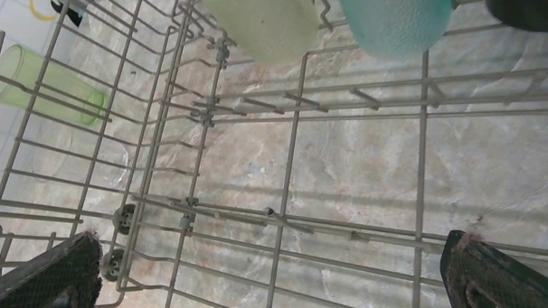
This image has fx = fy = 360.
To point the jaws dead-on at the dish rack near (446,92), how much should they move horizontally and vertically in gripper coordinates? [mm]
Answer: It's 150 mm to the right and 34 mm down in the gripper's frame.
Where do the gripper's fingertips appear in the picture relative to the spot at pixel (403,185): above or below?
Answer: The gripper's fingertips appear below the spot at pixel (403,185) in the picture.
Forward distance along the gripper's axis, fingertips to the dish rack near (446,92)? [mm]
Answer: 208 mm ahead.
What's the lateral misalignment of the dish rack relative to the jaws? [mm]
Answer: 150 mm to the right, approximately.
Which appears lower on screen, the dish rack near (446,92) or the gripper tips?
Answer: In the camera image, the gripper tips appear lower than the dish rack near (446,92).
